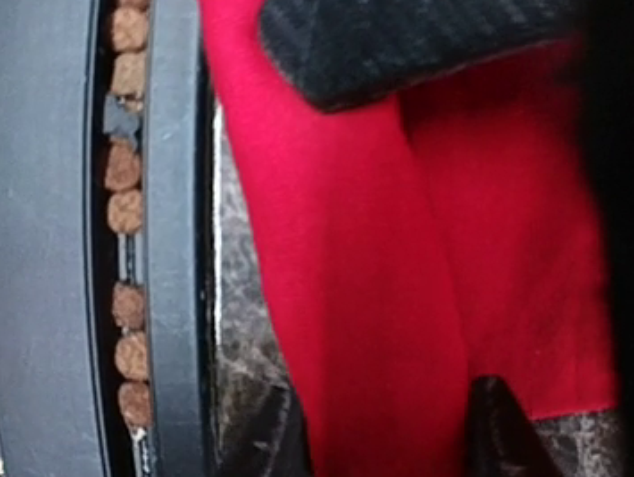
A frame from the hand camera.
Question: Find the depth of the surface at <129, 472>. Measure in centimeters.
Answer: 10.2 cm

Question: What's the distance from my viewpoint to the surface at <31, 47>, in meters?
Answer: 0.089 m

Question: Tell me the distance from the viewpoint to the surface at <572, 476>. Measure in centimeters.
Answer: 10.3 cm

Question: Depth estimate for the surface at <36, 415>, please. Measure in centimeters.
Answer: 9.6 cm

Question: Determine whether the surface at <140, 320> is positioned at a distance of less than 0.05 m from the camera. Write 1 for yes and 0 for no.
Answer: 0

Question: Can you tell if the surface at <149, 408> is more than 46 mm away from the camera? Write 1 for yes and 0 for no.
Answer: 1

